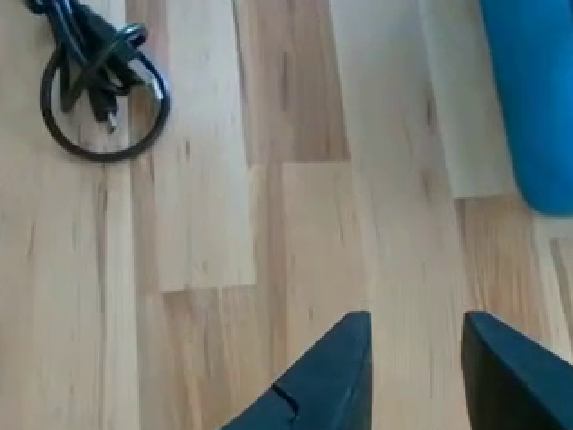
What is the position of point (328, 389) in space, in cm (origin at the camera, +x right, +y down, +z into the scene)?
(0.5, 2.2, 7.3)

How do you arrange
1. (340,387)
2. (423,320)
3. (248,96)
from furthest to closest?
(248,96) → (423,320) → (340,387)

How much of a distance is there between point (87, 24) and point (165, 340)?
0.408 ft

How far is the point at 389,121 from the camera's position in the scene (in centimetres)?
26.0

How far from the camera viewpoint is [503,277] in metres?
0.24

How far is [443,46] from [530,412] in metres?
0.24

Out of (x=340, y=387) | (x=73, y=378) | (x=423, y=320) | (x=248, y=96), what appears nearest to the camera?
(x=340, y=387)

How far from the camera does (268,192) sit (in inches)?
9.54

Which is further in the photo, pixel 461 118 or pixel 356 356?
pixel 461 118

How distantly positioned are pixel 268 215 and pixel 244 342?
5.1cm

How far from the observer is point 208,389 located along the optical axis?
0.708 ft

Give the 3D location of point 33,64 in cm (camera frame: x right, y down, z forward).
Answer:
(-9.7, -5.9, 24.5)

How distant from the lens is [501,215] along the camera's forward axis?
254 mm

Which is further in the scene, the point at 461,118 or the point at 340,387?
the point at 461,118

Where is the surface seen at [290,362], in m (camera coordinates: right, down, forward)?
(0.002, 0.056, 0.223)

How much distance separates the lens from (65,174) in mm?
234

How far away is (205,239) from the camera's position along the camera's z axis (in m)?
0.23

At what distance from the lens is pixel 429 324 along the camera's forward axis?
23.4cm

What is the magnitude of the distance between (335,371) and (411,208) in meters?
0.18

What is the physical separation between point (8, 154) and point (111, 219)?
4.4 cm

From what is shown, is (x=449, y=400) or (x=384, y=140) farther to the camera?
(x=384, y=140)

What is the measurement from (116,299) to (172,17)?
12.2 cm

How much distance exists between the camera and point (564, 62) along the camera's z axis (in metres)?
0.21
